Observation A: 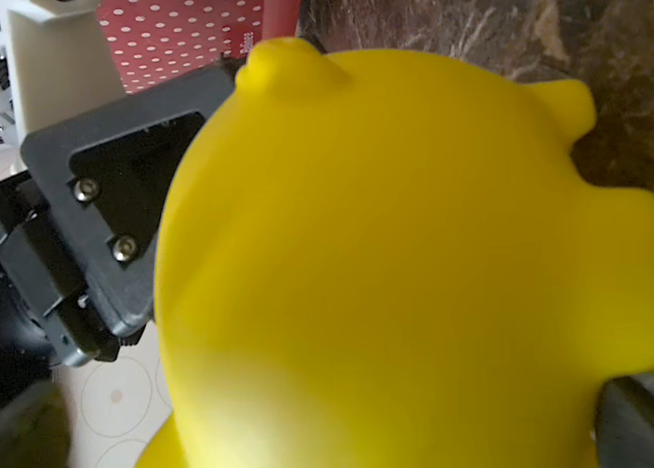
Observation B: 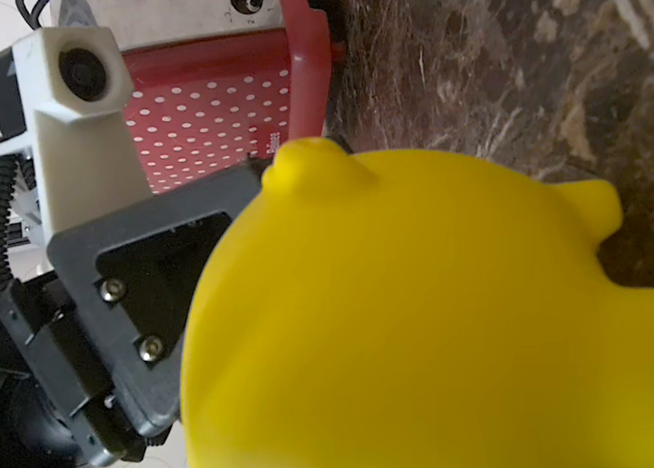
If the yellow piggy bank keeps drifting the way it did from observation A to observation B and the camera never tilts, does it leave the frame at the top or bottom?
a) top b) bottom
b) bottom
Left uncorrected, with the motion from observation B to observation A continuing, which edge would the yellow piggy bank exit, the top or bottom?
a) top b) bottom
a) top
